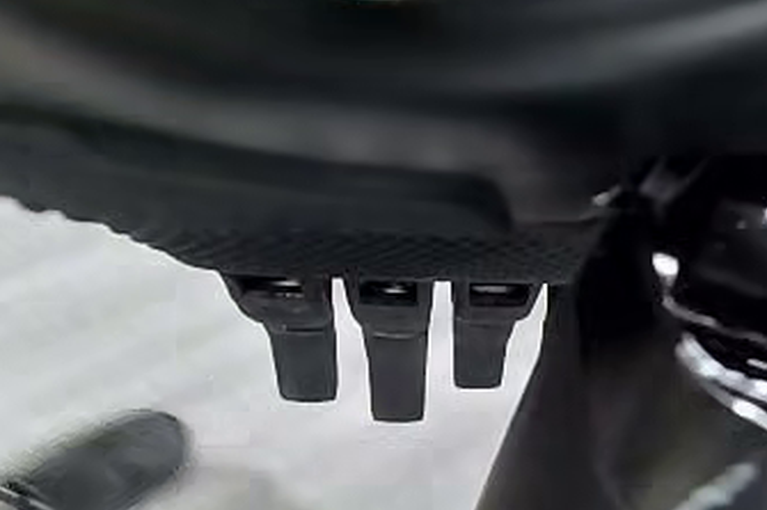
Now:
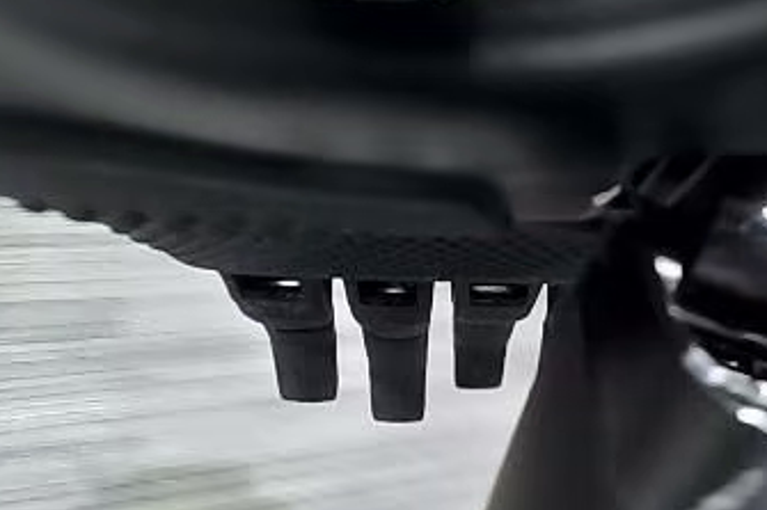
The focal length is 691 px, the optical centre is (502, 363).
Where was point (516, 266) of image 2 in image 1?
on the gripper
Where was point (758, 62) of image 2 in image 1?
on the gripper
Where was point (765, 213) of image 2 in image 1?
moved
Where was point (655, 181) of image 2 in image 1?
on the gripper
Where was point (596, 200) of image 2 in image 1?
on the gripper
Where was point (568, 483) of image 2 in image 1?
on the gripper
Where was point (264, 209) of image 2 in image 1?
on the gripper
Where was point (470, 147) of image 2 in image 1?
on the gripper
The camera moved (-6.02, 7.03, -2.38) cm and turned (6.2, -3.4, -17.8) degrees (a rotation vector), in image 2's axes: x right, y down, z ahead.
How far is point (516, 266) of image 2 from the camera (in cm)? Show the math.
In image 1: it moves with the camera, so can't triangulate
Depth by eye: about 8.8 cm
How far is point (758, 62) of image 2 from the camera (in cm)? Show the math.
In image 1: it moves with the camera, so can't triangulate
Depth by eye: about 5.0 cm
